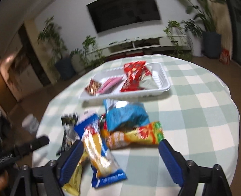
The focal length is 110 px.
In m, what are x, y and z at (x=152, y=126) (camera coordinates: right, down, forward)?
(0.056, 0.049, 0.178)

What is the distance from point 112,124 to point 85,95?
0.21 meters

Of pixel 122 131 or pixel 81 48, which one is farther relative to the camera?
pixel 81 48

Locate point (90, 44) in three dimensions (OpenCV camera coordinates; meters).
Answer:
(-0.637, -1.187, 2.093)

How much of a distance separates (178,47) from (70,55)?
2.19 metres

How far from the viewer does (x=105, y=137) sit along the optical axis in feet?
0.63

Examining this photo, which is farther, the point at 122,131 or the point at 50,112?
the point at 50,112

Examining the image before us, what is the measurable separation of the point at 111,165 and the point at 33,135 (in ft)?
3.81

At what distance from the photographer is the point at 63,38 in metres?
2.11

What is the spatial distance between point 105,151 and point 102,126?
0.06 metres

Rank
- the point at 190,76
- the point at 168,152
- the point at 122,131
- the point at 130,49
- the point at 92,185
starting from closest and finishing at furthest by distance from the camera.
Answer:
the point at 168,152
the point at 92,185
the point at 122,131
the point at 190,76
the point at 130,49

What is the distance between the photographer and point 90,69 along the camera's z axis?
2.33 metres

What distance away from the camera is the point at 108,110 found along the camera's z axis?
0.21m

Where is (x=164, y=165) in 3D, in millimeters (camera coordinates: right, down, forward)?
(71, 105, 136)

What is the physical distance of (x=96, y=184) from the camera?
127 millimetres

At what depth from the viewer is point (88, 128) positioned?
189 mm

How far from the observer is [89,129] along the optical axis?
0.612ft

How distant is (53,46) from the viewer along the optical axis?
2.11 m

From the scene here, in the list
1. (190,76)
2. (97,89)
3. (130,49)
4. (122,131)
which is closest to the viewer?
(122,131)

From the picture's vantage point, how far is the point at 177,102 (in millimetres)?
237

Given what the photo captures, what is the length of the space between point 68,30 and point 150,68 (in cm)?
258.0

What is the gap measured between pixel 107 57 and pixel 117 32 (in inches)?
23.58
